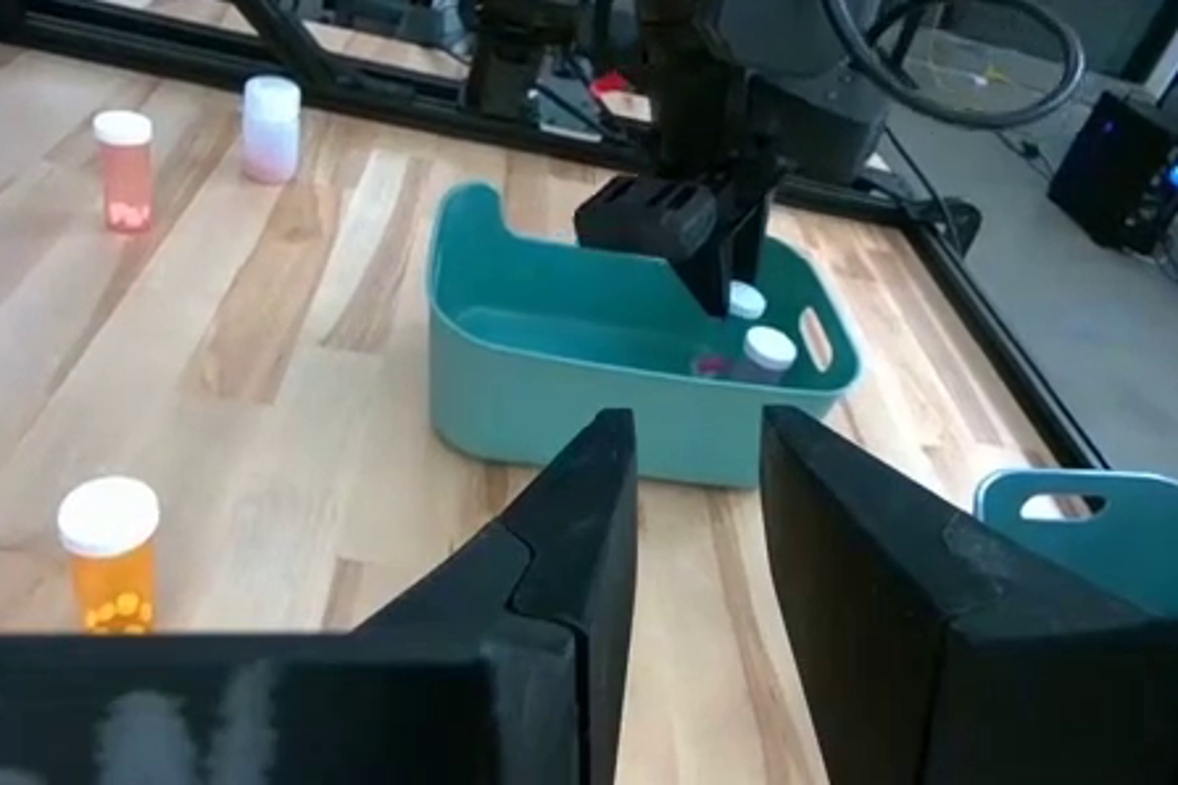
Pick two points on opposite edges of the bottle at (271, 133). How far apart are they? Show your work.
Actual size ≈ 6.5 cm
Edges: (271, 77), (271, 183)
Apparent size = 183 - 77 = 106 px
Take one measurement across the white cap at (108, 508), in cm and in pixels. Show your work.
Actual size ≈ 2.5 cm
Edges: (108, 478), (108, 557)
Apparent size = 557 - 478 = 79 px
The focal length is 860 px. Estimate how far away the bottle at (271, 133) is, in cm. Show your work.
Depth = focal length * actual size / apparent size = 860 * 6.5 / 106 = 52.7 cm
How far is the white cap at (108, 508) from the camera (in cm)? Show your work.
Depth = focal length * actual size / apparent size = 860 * 2.5 / 79 = 27.2 cm
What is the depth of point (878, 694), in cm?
7.5
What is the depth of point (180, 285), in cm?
43.9
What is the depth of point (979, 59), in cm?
469.1
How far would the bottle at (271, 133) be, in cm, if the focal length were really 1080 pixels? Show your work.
Depth = focal length * actual size / apparent size = 1080 * 6.5 / 106 = 66.2 cm
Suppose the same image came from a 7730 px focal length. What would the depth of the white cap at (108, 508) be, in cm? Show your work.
Depth = focal length * actual size / apparent size = 7730 * 2.5 / 79 = 244.6 cm
